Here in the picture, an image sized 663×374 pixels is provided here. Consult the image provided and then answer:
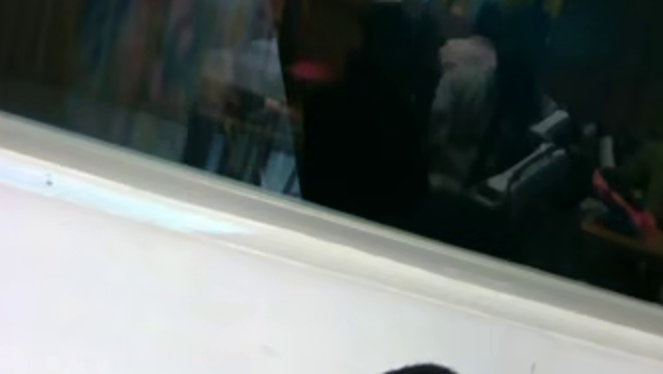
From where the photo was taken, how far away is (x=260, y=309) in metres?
0.459

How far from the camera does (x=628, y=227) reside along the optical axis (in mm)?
471

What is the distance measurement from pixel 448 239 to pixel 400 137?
8.6 cm

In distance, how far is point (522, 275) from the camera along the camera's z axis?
18.61 inches

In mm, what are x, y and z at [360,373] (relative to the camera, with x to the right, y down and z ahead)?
(22, 133, 466)

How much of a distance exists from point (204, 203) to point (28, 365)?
16.4 centimetres

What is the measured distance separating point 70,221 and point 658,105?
0.413 meters

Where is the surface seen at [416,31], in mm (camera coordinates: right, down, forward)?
(60, -107, 448)

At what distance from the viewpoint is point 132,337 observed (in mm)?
469

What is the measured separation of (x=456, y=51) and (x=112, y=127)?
24.2cm

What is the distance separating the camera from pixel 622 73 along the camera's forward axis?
44.4 cm

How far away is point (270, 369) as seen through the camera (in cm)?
46.9

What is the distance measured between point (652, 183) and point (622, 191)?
2.4cm

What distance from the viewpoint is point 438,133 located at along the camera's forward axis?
1.525 feet

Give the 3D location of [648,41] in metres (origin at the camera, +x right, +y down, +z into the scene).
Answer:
(0.226, -0.106, 0.437)

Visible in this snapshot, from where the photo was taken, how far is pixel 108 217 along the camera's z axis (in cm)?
45.2

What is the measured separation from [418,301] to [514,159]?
0.125m

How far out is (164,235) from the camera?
1.485 feet
